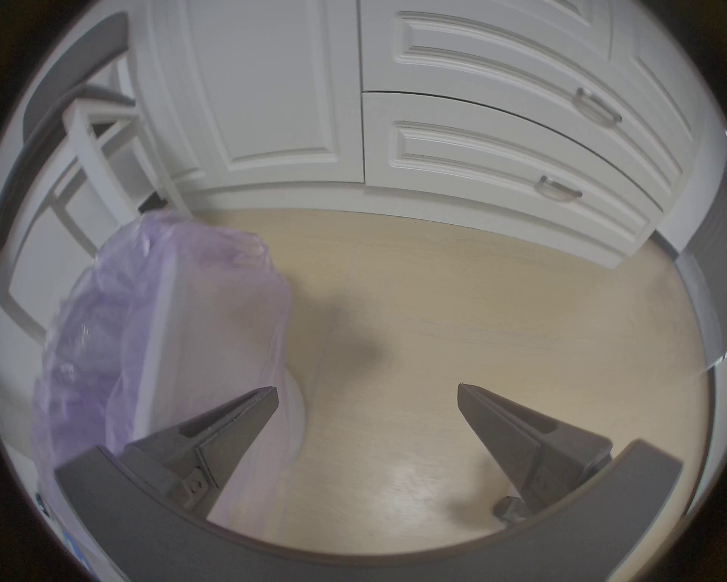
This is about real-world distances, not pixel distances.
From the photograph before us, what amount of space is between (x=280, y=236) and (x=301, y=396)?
334 millimetres

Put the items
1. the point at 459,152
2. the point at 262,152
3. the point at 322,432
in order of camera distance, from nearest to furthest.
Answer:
1. the point at 322,432
2. the point at 459,152
3. the point at 262,152

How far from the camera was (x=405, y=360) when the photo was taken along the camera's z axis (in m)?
0.27

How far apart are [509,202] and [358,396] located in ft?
1.45

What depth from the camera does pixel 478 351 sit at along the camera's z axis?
0.26 meters

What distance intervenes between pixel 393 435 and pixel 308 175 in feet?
1.60

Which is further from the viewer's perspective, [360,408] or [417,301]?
[417,301]

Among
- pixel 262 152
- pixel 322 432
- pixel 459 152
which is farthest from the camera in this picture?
pixel 262 152

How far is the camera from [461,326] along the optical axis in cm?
28.5

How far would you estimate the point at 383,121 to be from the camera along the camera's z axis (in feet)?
0.86

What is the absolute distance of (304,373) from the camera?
0.885ft

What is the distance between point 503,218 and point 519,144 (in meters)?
0.16

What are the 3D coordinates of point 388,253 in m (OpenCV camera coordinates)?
(0.049, -0.073, 0.372)

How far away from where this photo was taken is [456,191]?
335mm

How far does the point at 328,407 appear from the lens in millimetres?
243

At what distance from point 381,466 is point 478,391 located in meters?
0.21

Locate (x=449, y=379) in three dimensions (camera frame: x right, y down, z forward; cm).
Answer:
(12.0, 12.1, 24.6)

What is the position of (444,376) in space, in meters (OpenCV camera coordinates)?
(0.113, 0.118, 0.248)

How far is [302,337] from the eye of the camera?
297mm

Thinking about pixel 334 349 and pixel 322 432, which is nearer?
pixel 322 432

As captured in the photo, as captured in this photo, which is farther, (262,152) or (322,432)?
(262,152)

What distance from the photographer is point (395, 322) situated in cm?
29.9

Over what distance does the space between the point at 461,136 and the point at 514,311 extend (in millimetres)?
310
